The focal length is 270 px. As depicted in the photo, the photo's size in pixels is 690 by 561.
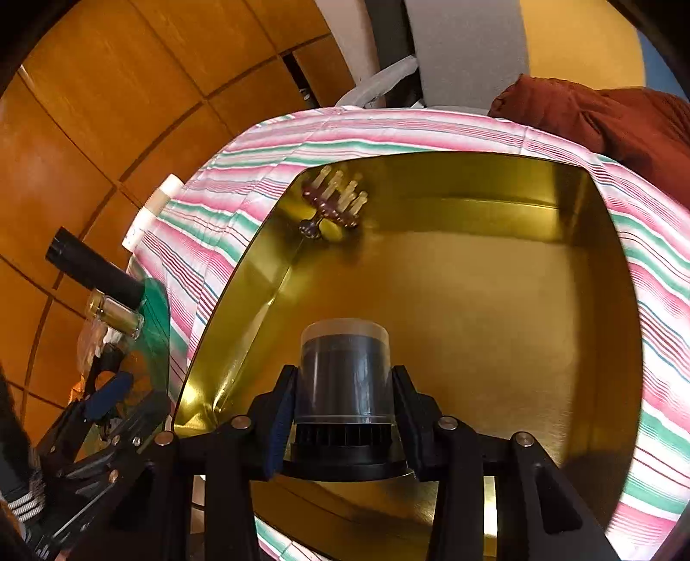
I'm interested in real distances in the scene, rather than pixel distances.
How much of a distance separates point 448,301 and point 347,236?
114mm

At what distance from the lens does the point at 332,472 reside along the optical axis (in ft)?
0.246

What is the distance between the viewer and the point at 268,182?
14.09 inches

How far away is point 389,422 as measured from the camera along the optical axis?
0.093 m

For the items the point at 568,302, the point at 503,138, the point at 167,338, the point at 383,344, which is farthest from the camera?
the point at 167,338

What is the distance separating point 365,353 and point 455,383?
0.083 m

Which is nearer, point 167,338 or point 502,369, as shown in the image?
point 502,369

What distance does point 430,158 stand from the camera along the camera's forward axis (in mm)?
190

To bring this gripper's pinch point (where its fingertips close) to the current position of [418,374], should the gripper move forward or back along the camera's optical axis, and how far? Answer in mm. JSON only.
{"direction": "forward", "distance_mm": 33}

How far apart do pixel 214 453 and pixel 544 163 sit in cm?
26.0

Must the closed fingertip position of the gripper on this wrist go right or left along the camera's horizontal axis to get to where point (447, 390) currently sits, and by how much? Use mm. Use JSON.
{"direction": "right", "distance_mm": 64}

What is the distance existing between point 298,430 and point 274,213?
0.631 ft

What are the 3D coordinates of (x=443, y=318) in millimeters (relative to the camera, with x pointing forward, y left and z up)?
(173, -69, -11)

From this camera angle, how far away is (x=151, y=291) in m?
0.368

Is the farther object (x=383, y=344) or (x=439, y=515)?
(x=383, y=344)

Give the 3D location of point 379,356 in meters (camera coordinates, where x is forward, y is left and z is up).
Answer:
(0.105, -0.015, -0.022)

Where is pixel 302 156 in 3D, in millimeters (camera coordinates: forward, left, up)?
(367, 64, 226)

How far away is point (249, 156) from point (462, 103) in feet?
2.258

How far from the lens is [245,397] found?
0.650ft

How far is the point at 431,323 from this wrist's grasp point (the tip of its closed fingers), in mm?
77

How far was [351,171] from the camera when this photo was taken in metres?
0.226

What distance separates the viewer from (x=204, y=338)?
18.0 centimetres

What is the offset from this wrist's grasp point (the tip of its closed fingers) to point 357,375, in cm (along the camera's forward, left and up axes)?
(-3.2, -0.4, 0.9)

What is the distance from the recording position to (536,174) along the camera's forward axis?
0.154 metres

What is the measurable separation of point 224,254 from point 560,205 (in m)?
0.360

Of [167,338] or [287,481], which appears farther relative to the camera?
[167,338]

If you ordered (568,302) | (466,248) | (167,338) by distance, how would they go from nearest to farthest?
(568,302) < (466,248) < (167,338)
